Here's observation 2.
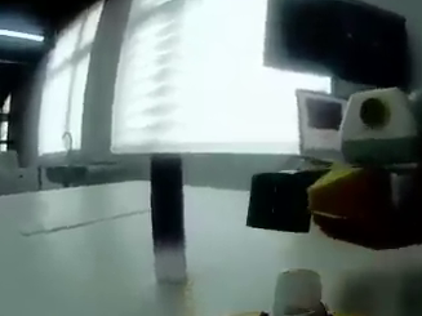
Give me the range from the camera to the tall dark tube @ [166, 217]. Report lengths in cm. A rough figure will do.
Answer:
25
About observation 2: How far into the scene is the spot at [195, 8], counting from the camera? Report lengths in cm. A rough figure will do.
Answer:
184
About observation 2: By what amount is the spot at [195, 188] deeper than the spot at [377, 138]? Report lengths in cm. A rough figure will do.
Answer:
85
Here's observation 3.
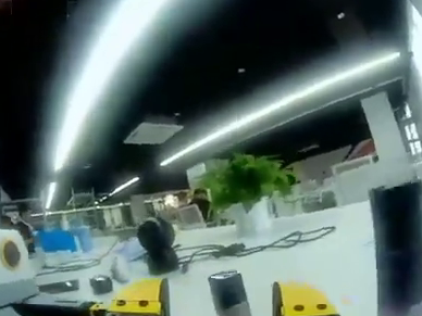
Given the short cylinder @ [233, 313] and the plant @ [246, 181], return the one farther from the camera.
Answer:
plant
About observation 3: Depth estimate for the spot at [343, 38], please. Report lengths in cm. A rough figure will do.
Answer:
256
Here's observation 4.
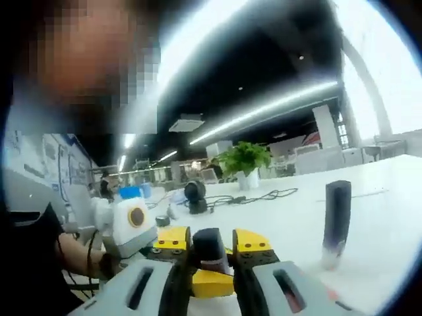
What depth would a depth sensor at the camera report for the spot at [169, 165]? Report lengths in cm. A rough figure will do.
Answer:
504
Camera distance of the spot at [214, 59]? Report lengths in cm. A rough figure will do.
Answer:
187
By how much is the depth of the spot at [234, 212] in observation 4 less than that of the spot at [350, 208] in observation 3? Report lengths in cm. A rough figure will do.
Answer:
37
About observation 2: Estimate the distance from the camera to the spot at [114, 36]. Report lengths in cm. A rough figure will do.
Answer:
249
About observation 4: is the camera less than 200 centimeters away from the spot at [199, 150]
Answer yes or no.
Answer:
No
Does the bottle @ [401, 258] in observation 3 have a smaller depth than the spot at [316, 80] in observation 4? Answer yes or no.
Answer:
Yes
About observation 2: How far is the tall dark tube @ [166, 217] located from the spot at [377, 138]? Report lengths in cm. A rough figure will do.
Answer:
20
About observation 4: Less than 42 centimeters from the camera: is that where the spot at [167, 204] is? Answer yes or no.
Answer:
No
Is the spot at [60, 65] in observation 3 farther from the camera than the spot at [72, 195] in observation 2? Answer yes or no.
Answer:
Yes
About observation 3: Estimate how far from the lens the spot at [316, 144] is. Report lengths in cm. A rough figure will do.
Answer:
501
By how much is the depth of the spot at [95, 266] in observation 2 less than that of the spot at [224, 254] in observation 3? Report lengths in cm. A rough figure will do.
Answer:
29
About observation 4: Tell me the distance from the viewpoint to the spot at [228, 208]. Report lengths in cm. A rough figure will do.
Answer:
56
